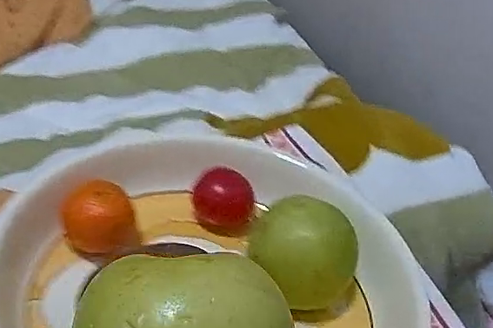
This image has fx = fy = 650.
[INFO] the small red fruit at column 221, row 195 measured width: 1.3 inches
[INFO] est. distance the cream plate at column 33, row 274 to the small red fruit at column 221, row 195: 4.0 inches
